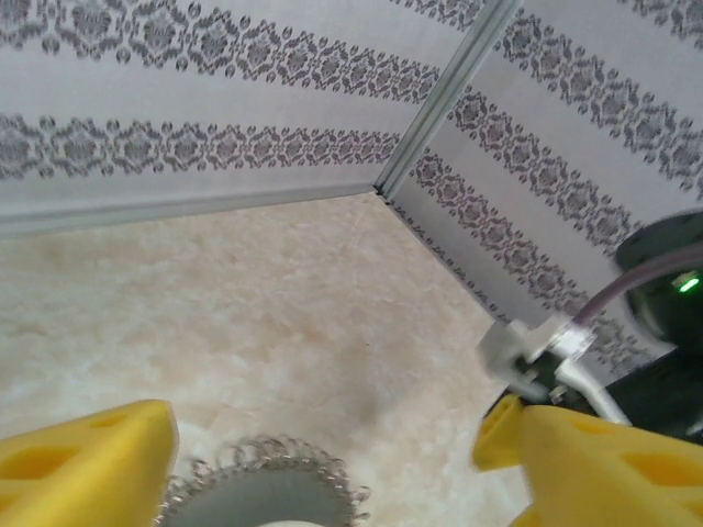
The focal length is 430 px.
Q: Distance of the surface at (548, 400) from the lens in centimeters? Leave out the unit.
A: 25.7
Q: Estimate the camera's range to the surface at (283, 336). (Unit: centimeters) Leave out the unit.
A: 49.3
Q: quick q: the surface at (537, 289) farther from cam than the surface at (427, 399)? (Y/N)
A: Y
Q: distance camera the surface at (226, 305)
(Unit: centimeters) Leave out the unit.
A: 48.7
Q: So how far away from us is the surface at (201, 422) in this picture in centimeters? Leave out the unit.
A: 38.3
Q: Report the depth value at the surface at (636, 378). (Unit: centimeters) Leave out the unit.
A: 26.5
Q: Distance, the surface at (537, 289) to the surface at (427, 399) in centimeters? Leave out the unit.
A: 34.8
